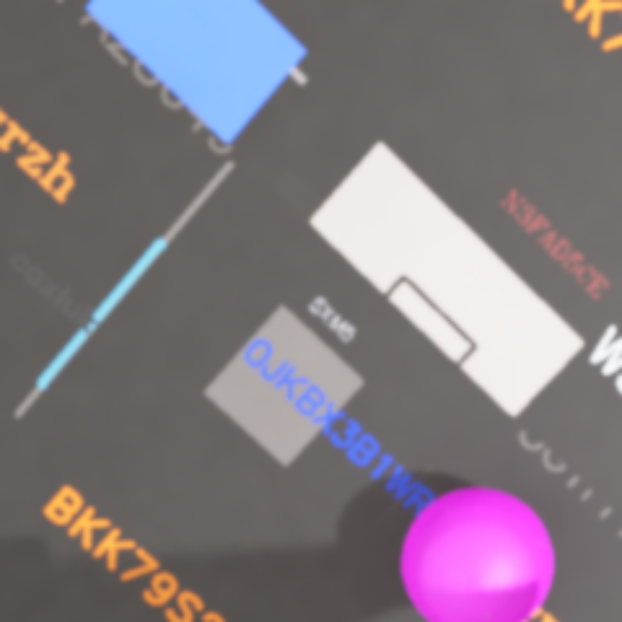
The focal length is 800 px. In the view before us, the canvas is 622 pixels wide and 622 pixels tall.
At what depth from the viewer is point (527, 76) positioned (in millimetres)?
221

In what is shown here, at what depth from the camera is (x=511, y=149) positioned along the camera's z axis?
22.1cm

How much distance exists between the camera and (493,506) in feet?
0.632

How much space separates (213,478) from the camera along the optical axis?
237 mm

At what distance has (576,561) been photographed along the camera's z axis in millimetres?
215

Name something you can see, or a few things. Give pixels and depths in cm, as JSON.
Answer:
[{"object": "ball", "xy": [478, 563], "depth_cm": 18.3}]

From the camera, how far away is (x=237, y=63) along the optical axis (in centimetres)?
23.6
